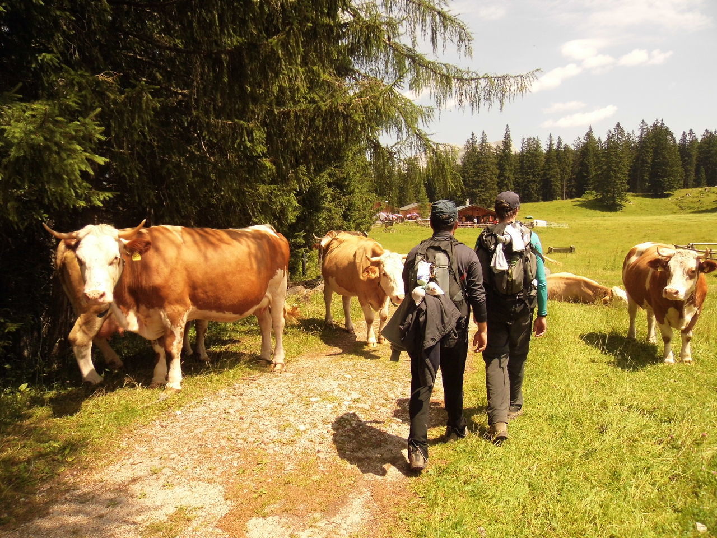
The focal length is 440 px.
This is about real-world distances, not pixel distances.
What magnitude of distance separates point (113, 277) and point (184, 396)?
5.13 ft

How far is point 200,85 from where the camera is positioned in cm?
544

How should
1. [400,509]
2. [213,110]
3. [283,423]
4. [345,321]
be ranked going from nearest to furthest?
[400,509], [283,423], [213,110], [345,321]

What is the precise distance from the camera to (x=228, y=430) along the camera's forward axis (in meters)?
4.38

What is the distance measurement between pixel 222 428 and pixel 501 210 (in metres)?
3.52

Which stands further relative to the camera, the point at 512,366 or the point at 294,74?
the point at 294,74

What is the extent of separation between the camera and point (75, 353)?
17.4ft

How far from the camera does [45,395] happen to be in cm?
504

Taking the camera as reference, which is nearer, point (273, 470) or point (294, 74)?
point (273, 470)

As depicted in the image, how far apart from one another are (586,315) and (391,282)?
546 centimetres

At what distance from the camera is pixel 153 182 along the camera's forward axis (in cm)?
614

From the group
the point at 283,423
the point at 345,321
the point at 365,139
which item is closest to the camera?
the point at 283,423

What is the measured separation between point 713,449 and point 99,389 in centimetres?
630

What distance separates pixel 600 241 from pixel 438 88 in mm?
35751

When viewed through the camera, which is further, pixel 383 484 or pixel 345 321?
pixel 345 321

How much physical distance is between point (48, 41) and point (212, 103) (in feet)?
5.82

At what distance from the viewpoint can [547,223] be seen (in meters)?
61.9

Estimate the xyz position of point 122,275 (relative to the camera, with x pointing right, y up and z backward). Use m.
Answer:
(-2.73, -0.07, -5.11)

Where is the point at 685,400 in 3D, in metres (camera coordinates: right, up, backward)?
(3.73, -1.50, -5.03)

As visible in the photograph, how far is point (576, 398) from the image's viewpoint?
16.8 ft

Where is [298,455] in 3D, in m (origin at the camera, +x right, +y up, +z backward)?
(-0.55, -1.71, -4.04)

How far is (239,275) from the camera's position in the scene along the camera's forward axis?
591 centimetres

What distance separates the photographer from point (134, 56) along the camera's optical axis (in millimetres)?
5648
